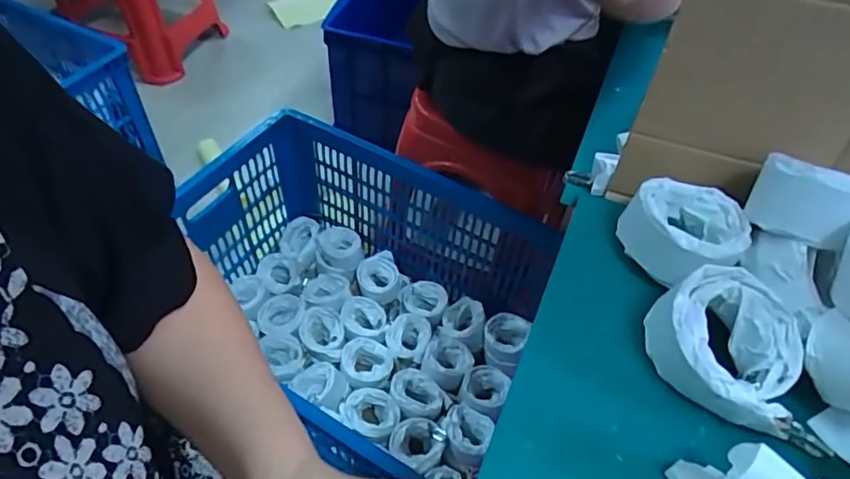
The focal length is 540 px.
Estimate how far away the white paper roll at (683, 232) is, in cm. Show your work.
Opposite edges: (615, 232), (750, 232)
Actual size ≈ 11.5 cm
Size in the image = 750 − 615 = 135 px
Depth = focal length × actual size ÷ size in the image = 540 × 11.5 ÷ 135 = 46.0 cm
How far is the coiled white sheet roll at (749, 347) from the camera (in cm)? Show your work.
Opposite edges: (737, 266), (737, 425)
Actual size ≈ 11.4 cm
Size in the image = 425 − 266 = 159 px
Depth = focal length × actual size ÷ size in the image = 540 × 11.4 ÷ 159 = 38.7 cm
